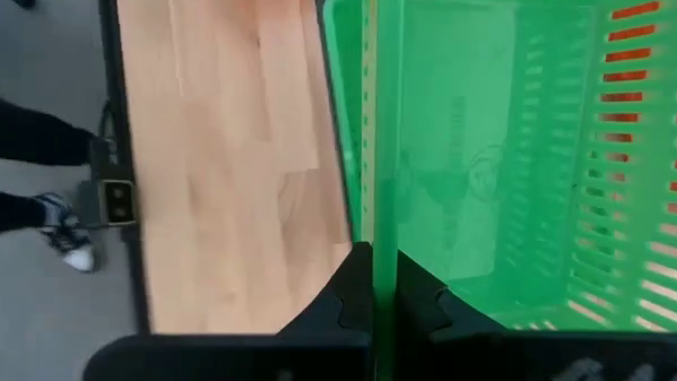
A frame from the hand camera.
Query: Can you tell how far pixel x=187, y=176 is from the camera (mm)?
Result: Roughly 384 mm.
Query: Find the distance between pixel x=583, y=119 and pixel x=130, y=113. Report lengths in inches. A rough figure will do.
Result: Roughly 16 in.
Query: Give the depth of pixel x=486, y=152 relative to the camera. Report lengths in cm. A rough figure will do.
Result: Roughly 21 cm.
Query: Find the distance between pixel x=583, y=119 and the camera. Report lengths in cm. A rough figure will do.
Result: Roughly 21 cm.
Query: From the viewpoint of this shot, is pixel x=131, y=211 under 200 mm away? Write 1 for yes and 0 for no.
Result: 0
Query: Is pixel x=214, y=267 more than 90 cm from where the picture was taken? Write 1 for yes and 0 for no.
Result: 0
